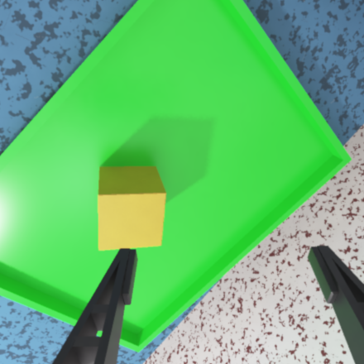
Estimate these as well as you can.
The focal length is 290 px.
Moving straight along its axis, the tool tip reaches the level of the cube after 0.064 m.
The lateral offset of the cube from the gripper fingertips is 0.049 m to the left.
